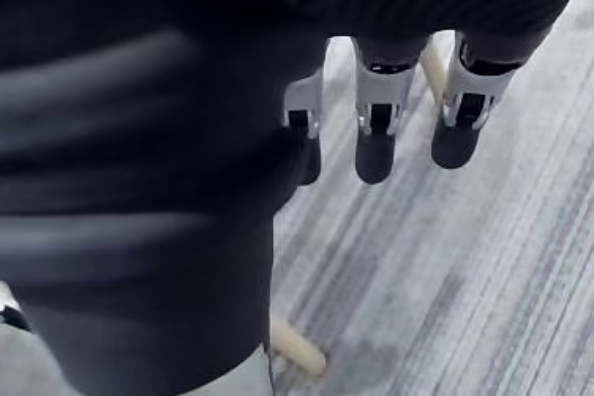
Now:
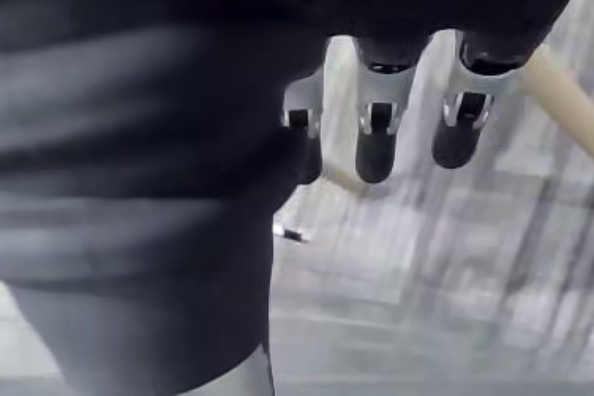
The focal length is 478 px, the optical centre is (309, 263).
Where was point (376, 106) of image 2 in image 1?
on the gripper
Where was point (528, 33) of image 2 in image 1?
on the gripper
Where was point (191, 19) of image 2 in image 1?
on the gripper
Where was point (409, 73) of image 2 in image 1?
on the gripper
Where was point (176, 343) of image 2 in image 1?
on the gripper
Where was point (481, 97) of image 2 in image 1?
on the gripper
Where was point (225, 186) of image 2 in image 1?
on the gripper
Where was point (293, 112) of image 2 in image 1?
on the gripper
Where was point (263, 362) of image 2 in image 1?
on the gripper
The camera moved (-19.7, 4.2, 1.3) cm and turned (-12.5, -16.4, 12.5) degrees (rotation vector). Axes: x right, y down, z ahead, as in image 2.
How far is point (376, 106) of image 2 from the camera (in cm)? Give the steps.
Match in image 1: it moves with the camera, so can't triangulate
Depth ≈ 16.1 cm
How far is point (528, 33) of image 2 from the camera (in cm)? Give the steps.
Match in image 1: it moves with the camera, so can't triangulate
Depth ≈ 8.8 cm
